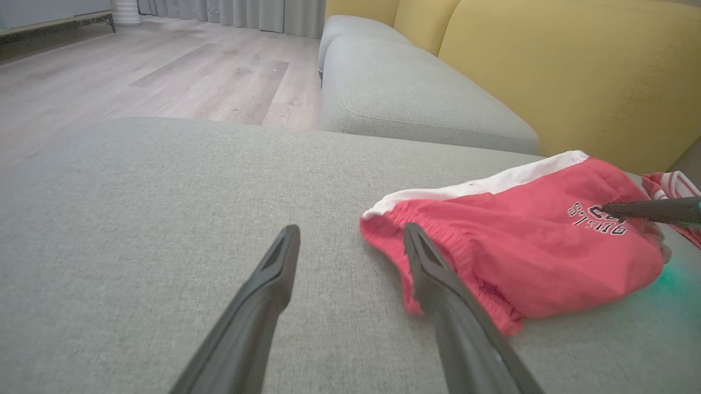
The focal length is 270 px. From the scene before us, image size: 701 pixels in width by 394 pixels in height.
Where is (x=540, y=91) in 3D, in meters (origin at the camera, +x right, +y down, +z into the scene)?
(0.557, -0.346, 0.761)

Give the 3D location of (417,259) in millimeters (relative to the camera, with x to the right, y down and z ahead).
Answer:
(22, 17, 88)

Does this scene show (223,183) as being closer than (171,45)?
Yes

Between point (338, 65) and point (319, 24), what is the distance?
2882 millimetres

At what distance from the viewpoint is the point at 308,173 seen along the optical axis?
0.986 feet

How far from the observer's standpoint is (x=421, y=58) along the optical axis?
3.554 ft

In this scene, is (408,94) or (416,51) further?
(416,51)

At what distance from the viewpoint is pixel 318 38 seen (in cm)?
330.1

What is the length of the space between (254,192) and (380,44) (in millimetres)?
1215

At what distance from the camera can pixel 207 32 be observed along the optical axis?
264.3 cm

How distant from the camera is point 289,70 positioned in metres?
1.980

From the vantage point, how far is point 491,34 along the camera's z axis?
40.35 inches

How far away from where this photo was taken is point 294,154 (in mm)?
333

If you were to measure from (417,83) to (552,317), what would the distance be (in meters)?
0.713

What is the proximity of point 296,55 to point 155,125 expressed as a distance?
7.977ft

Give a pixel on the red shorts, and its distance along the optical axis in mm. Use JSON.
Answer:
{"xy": [520, 257], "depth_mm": 185}

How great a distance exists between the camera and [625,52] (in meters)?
0.545

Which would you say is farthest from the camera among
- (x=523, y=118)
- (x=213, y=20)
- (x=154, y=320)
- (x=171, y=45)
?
(x=213, y=20)
